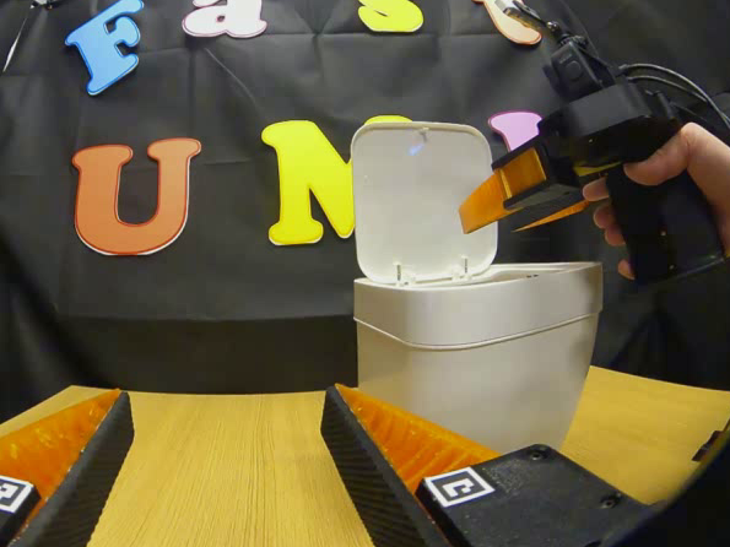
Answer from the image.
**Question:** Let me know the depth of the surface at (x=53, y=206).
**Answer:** 63cm.

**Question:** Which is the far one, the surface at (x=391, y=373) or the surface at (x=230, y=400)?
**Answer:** The surface at (x=230, y=400).

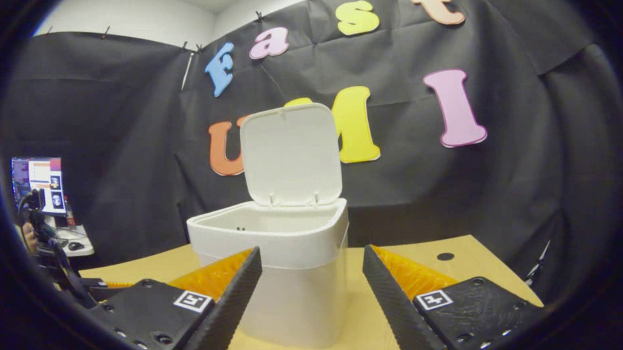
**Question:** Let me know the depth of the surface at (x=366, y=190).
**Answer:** 70cm.

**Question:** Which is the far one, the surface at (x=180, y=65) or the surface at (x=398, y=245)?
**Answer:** The surface at (x=180, y=65).

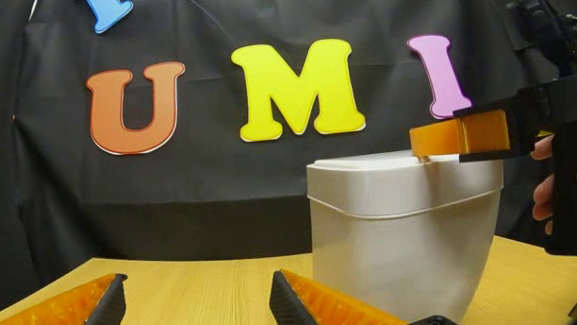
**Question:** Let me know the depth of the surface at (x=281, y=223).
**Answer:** 75cm.

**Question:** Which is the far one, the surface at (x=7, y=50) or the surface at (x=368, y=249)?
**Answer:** The surface at (x=7, y=50).

